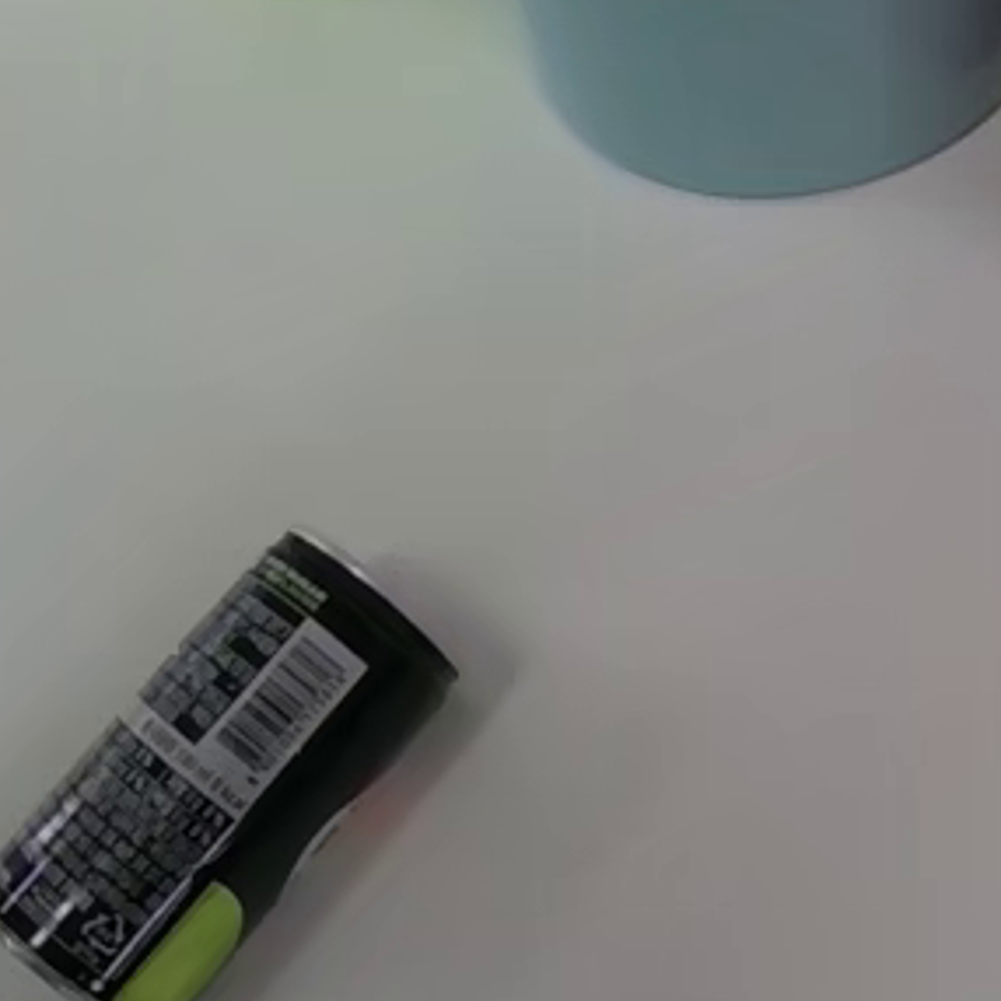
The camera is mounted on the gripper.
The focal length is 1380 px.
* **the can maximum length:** 10.2 cm
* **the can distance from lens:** 28.0 cm
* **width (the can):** 4.9 cm
